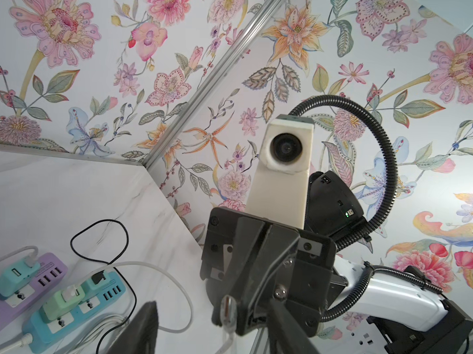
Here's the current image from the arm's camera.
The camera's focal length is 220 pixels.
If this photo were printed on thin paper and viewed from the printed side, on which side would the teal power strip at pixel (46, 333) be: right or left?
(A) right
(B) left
(B)
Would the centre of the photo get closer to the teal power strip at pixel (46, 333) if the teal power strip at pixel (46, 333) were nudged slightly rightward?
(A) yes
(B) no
(A)
